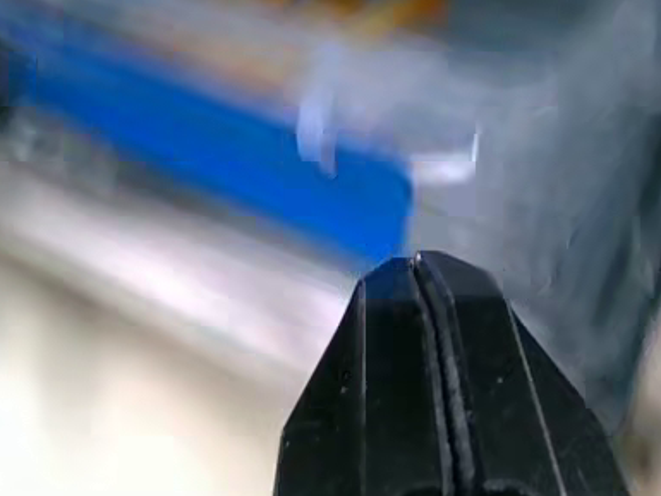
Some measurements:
Question: What's the camera depth reading for the spot at pixel (373, 338)?
(A) 0.7 inches
(B) 2.8 inches
(C) 1.4 inches
(D) 0.4 inches
Answer: B

Question: What's the depth to the spot at pixel (28, 356)?
(A) 13.8 inches
(B) 8.2 inches
Answer: B

Question: Depth estimate for the spot at pixel (479, 381), please.
(A) 2.6 inches
(B) 5.3 inches
(C) 3.7 inches
Answer: A

Question: Which one is less deep in the scene, the spot at pixel (452, 290) or the spot at pixel (86, 260)?
(A) the spot at pixel (86, 260)
(B) the spot at pixel (452, 290)
Answer: B

